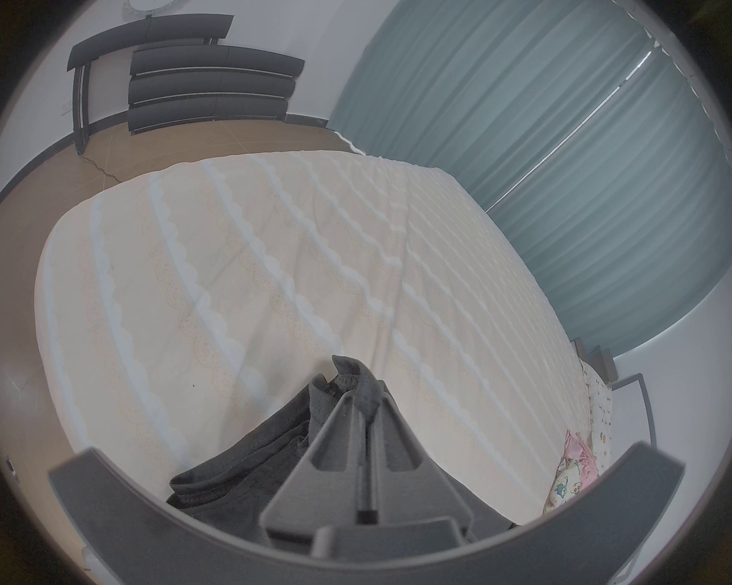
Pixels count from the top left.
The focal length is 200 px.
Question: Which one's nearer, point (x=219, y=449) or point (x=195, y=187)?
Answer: Of point (x=219, y=449) and point (x=195, y=187), the one in front from the camera's view is point (x=219, y=449).

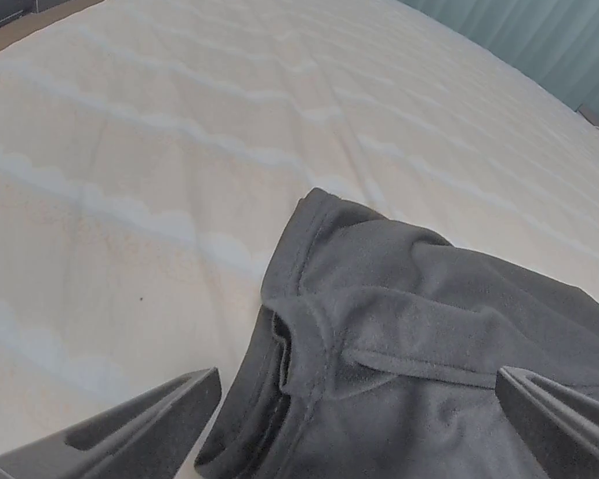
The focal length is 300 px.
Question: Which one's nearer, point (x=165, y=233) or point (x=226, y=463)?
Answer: Of point (x=165, y=233) and point (x=226, y=463), the one in front from the camera's view is point (x=226, y=463).

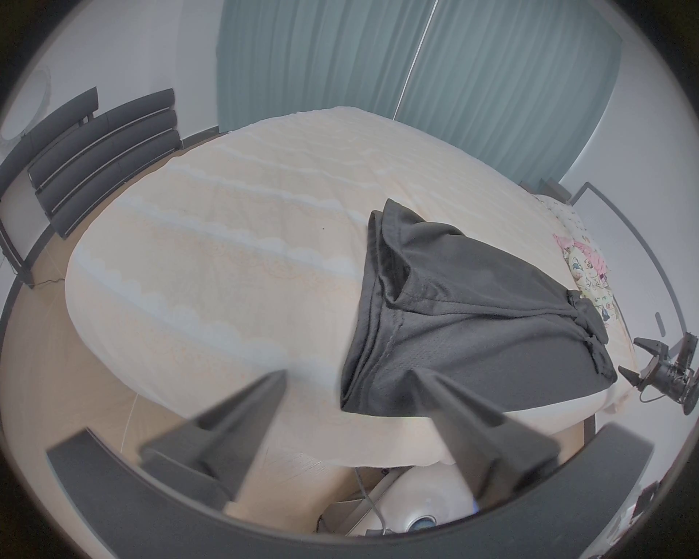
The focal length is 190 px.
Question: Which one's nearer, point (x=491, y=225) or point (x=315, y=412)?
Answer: Of point (x=491, y=225) and point (x=315, y=412), the one in front from the camera's view is point (x=315, y=412).

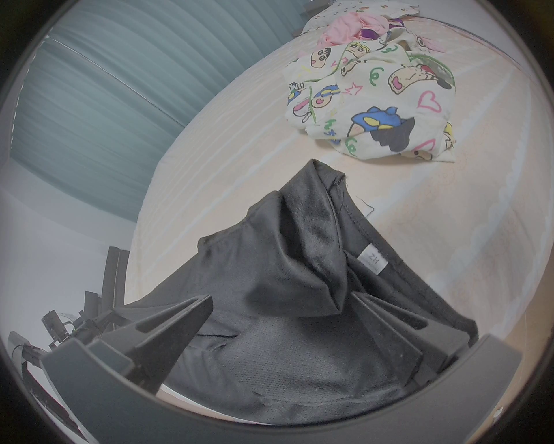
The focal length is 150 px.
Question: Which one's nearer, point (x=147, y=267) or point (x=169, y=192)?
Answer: Of point (x=147, y=267) and point (x=169, y=192), the one in front from the camera's view is point (x=147, y=267).

